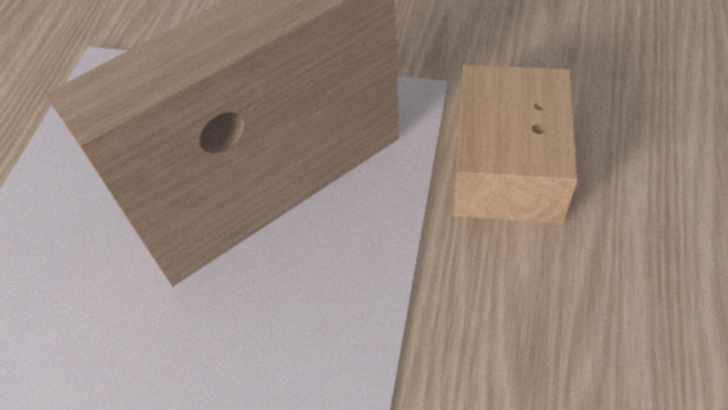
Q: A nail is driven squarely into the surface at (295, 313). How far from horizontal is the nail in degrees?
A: 90
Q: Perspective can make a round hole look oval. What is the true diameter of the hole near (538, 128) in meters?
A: 0.008
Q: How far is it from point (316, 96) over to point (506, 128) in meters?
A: 0.107
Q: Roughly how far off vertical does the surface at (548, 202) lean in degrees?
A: 0
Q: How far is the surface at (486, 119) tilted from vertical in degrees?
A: 90
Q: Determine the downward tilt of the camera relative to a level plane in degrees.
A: 55
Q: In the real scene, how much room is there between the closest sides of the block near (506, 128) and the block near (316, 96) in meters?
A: 0.036
